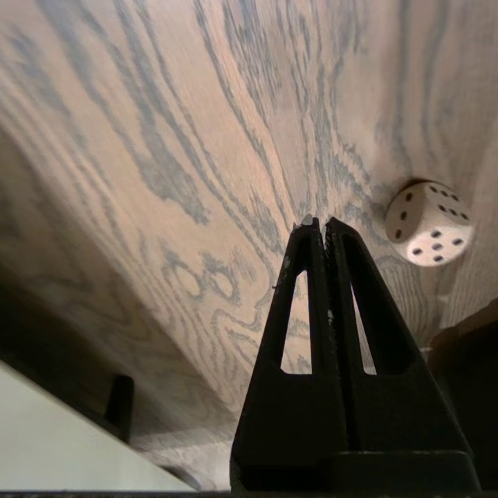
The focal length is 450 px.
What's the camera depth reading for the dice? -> 325 mm, roughly.
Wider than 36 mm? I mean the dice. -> Yes.
